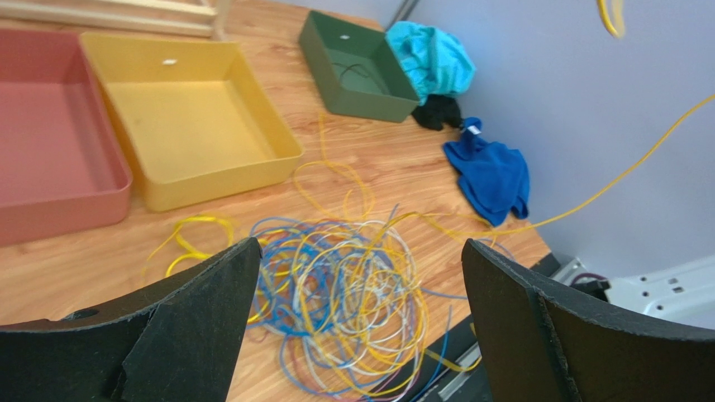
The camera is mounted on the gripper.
L/R of the yellow tray seen at x=212, y=147 w.r.t. gripper: Left
the yellow tray seen at x=212, y=147 forward distance from tips along the tool axis: 270 millimetres
claw tip to the red tray seen at x=65, y=176 distance: 360 millimetres
